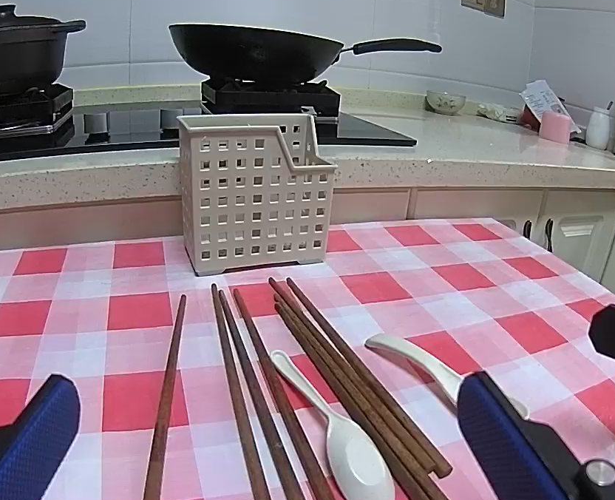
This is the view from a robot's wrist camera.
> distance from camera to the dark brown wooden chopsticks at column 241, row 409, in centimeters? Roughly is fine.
Roughly 28cm.
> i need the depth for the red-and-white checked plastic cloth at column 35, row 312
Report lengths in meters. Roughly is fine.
Close to 0.35m.
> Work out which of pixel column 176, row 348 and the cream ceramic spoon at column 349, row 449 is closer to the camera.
That would be the cream ceramic spoon at column 349, row 449.
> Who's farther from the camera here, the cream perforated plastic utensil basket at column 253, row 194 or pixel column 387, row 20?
Pixel column 387, row 20, it's more distant.
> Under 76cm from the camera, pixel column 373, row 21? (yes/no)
No.
